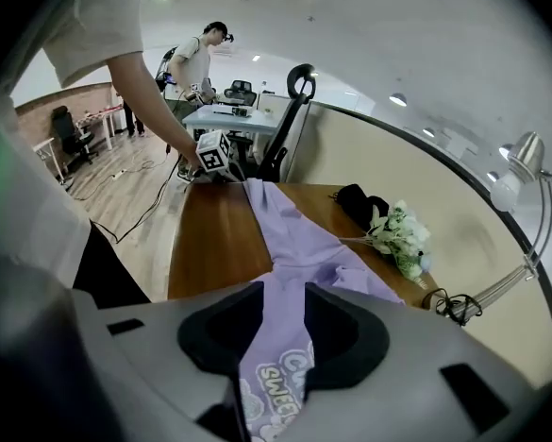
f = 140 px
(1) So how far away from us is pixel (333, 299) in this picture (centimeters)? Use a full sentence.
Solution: Pixel (333, 299) is at a depth of 7.0 cm.
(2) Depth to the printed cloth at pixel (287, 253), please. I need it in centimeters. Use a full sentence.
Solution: In camera coordinates, the printed cloth at pixel (287, 253) has a depth of 23.5 cm.
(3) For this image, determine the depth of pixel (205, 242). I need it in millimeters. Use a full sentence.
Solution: The camera is separated from pixel (205, 242) by 240 mm.
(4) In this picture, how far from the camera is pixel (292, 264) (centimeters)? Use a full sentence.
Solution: The depth of pixel (292, 264) is 22.1 cm.
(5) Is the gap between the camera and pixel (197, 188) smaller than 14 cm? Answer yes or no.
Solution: No.
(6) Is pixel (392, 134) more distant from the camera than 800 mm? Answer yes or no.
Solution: No.
